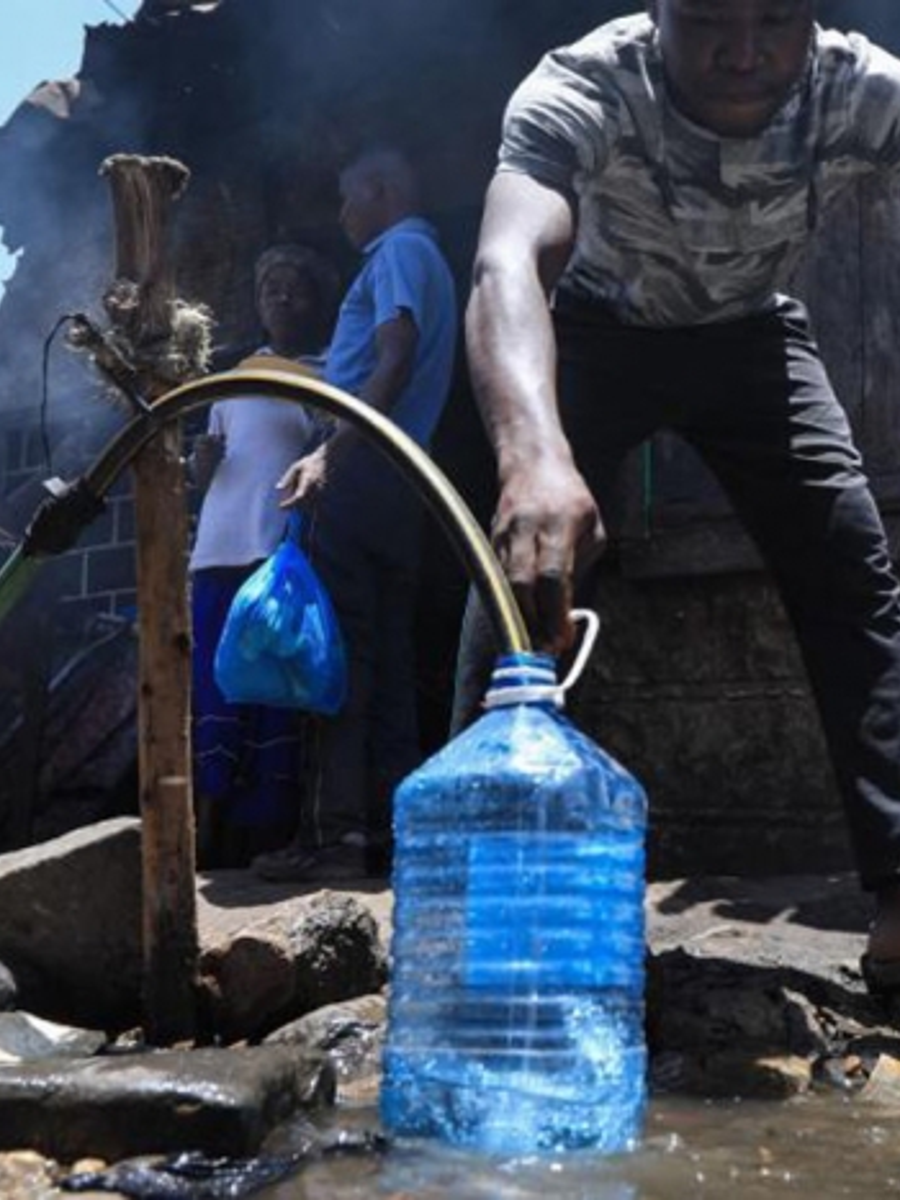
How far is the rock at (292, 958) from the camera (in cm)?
311.7
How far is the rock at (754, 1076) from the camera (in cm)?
265.2
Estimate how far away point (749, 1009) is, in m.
2.908
